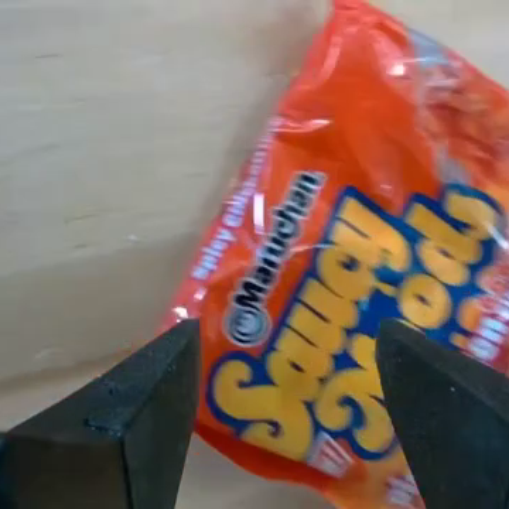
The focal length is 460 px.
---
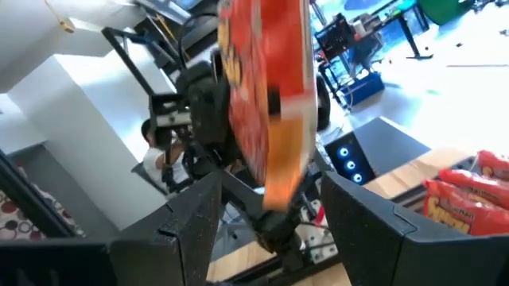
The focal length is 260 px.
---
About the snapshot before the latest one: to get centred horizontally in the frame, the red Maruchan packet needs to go left.
